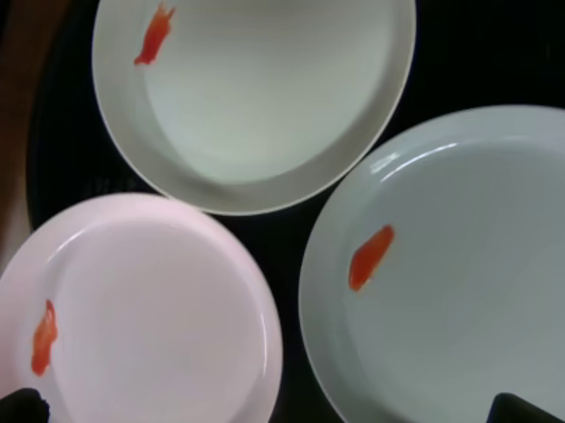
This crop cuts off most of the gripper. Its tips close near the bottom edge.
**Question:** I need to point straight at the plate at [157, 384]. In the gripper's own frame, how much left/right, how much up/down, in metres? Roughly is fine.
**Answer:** 0.07 metres to the left; 0.13 metres down

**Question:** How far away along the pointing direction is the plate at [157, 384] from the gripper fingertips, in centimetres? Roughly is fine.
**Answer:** 16 centimetres

